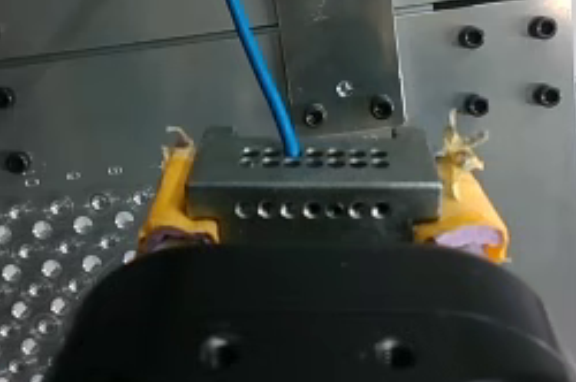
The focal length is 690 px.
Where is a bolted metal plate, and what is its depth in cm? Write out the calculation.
Pixel: (335, 10)
Edge pixels: (279, 24), (391, 8)
Size in pixels = √((391 − 279)² + (24 − 8)²) = 113 px
True size ≈ 4.9 cm
Depth = focal length × true size ÷ size in pixels = 690 × 4.9 ÷ 113 = 29.9 cm
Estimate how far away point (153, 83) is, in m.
0.32
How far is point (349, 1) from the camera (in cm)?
29.8
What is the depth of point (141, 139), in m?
0.32
